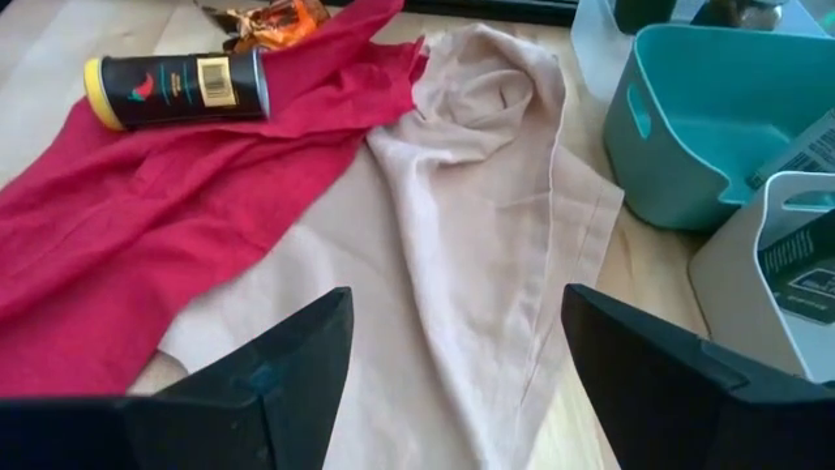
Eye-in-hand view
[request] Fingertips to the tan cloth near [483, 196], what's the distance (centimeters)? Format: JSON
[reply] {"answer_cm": 20.1}
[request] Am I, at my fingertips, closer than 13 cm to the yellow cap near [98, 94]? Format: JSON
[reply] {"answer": false}
